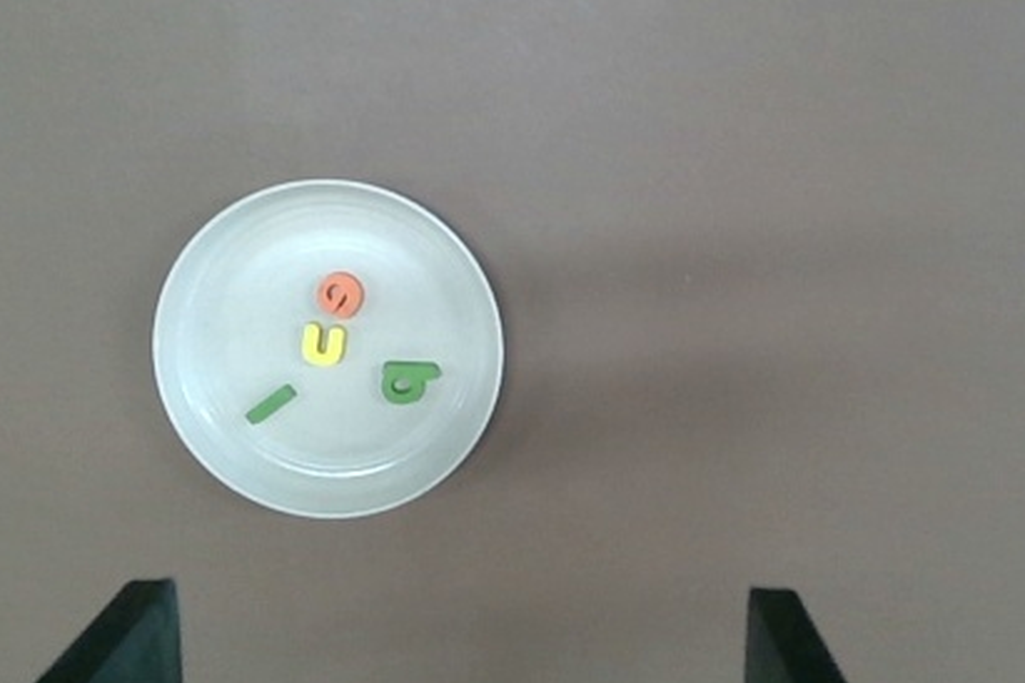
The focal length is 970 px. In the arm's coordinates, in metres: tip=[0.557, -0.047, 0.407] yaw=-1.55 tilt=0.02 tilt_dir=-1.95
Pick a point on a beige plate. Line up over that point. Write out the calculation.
Beige plate: pixel (230, 377)
Spot straight below the gripper: (494, 270)
Offset right in the picture ≈ -0.157 m
Offset up in the picture ≈ -0.061 m
Picture right, in the arm's axes = (cos(yaw), sin(yaw)) = (cos(-1.55), sin(-1.55)) = (0.021, -1.000)
Picture up, in the arm's axes = (-sin(yaw), cos(yaw)) = (1.000, 0.021)
Move = offset right × picture right + offset up × picture up = -0.157 × (0.021, -1.000) + (-0.061) × (1.000, 0.021) = (-0.064, 0.156) m
Goal = tip + move = (0.557, -0.047) + (-0.064, 0.156) = (0.493, 0.109) m
Length of the move = √((-0.064)² + 0.156²) = 0.169 m
Lined up before moving (within 0.02 m)? 0.169 ≥ 0.02, so no
